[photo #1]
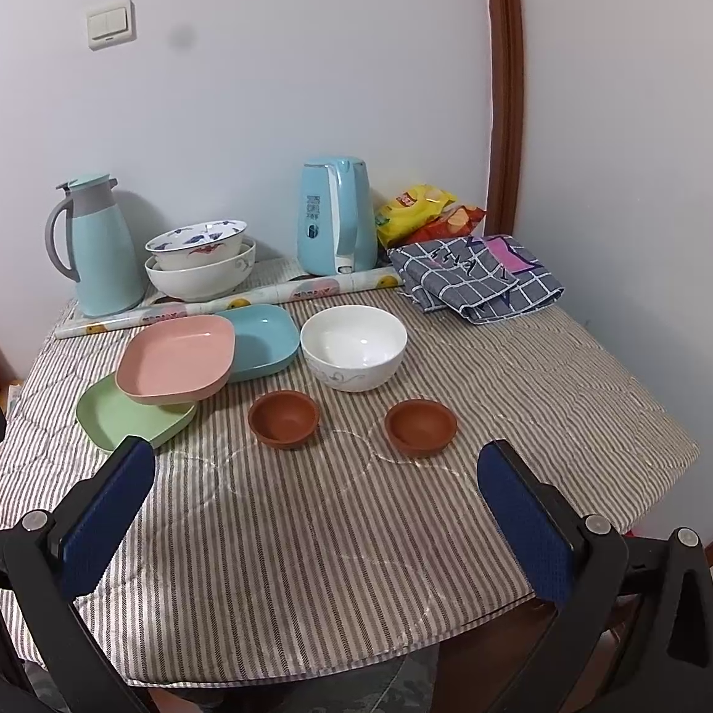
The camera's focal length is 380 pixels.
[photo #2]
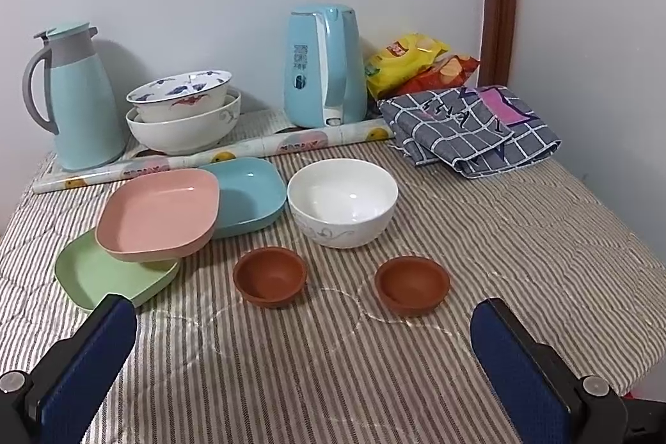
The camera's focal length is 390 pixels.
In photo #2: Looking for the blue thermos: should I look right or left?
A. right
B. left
B
